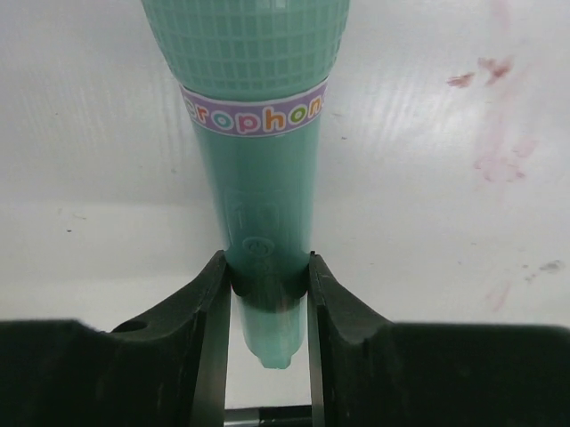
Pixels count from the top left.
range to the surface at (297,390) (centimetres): 29.2
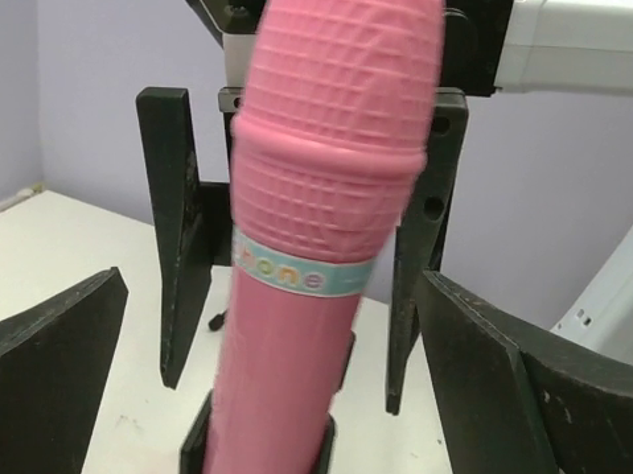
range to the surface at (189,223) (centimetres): 22.2
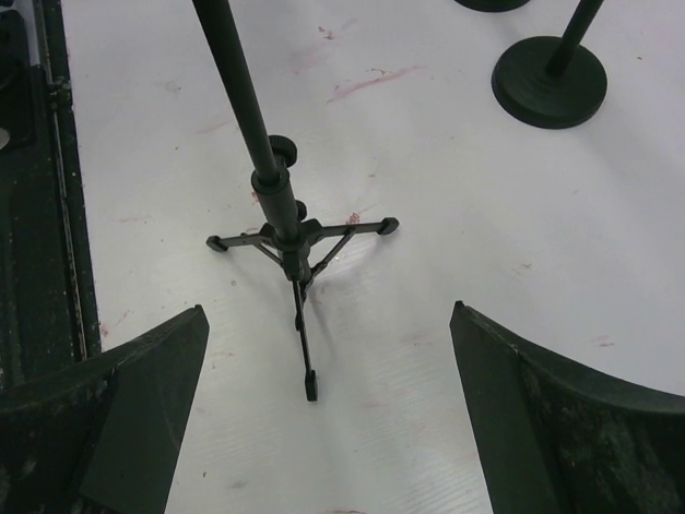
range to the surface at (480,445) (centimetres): 11.9
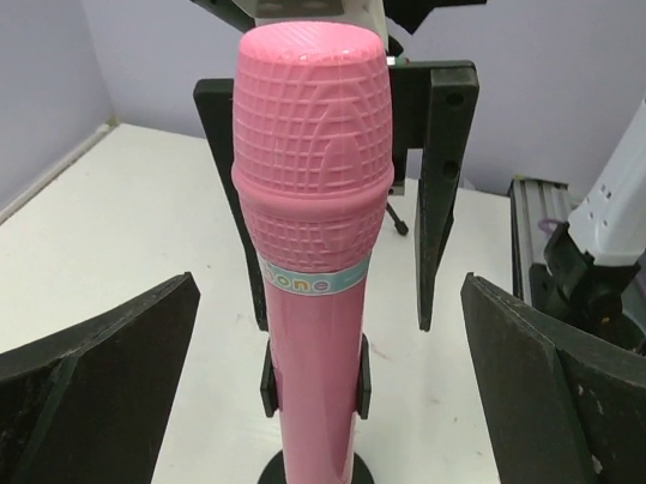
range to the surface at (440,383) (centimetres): 51.4
